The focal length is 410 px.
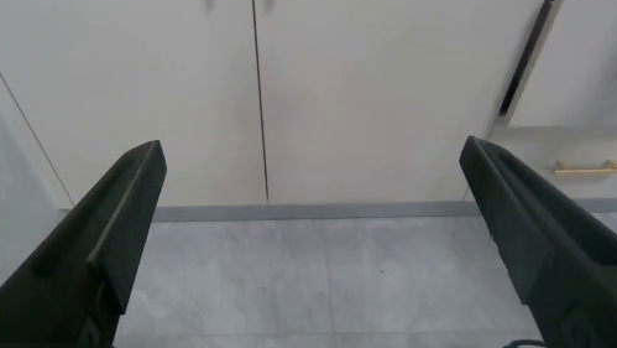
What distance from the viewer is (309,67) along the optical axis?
0.620 m

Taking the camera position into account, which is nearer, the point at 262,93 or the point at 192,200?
the point at 262,93

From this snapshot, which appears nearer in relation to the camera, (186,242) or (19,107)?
(19,107)

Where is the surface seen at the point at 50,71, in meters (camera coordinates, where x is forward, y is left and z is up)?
(0.596, 0.404, 0.161)

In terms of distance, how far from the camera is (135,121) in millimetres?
676

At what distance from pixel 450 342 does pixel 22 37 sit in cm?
88.9

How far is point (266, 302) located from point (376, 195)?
12.54 inches

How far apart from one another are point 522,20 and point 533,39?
0.152ft

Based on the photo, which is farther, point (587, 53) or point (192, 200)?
point (192, 200)

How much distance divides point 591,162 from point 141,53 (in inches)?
33.52

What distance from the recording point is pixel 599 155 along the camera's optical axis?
79.4 cm

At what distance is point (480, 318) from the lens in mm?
805

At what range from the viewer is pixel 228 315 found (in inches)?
31.36

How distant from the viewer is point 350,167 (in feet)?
2.583

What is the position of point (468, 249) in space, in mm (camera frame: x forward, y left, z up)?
(914, -356, -169)

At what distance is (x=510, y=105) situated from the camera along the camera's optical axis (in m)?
0.699

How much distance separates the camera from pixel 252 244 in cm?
91.2

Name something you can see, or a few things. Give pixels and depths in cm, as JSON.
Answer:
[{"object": "grey tiled floor", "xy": [299, 276], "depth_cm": 86.1}]
